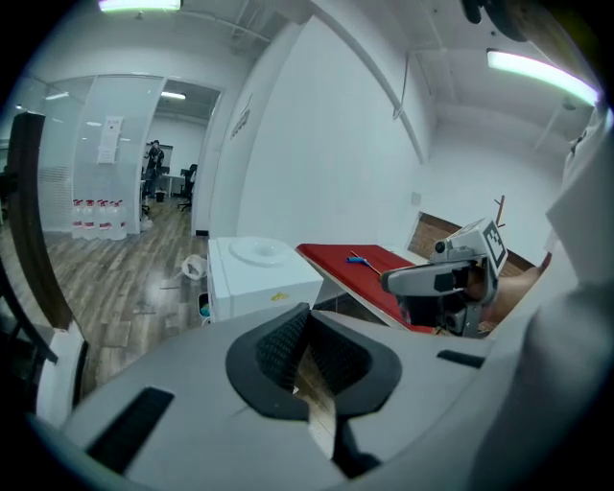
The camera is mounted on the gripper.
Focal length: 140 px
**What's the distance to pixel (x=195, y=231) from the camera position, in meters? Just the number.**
2.069

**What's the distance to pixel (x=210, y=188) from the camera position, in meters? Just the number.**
1.954

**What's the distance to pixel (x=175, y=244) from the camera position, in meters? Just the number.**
1.658

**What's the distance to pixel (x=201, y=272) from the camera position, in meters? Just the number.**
1.326

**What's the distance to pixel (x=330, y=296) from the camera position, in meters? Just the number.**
1.475

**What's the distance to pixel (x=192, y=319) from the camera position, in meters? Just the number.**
0.866

